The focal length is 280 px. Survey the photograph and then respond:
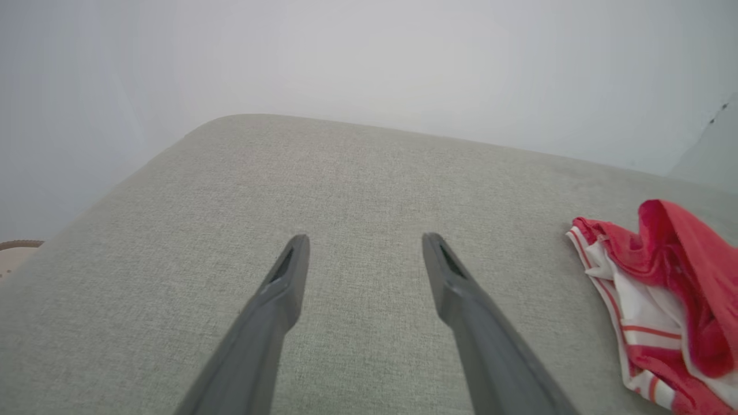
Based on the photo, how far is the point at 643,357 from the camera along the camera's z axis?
18.0 centimetres

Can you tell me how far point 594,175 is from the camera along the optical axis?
39.8 cm

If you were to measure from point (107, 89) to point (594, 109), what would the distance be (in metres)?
1.114

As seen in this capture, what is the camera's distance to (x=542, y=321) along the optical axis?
210mm

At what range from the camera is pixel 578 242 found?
0.260 meters

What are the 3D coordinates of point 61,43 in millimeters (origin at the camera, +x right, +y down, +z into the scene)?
(-659, -328, 560)

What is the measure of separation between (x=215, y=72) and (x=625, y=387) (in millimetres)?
779

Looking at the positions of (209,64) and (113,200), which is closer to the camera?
(113,200)

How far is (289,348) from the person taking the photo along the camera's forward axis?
0.601 ft

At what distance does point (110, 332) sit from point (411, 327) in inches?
8.02

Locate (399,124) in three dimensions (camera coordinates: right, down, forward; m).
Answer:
(0.071, -0.163, 0.642)

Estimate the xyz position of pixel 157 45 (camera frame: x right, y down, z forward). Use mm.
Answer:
(-449, -321, 583)

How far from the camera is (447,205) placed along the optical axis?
30.1 centimetres

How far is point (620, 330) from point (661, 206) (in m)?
0.099

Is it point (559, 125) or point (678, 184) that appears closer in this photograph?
point (678, 184)

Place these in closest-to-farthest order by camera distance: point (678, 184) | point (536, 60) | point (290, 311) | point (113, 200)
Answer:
point (290, 311)
point (113, 200)
point (678, 184)
point (536, 60)

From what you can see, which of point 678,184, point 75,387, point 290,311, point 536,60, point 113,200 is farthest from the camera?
point 536,60

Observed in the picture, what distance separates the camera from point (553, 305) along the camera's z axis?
0.722ft

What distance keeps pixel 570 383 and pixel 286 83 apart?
647mm

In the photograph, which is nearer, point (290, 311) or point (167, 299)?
point (290, 311)

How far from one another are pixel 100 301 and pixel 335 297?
0.170 m

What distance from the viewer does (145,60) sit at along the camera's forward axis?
23.77 inches

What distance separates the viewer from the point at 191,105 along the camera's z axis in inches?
25.95
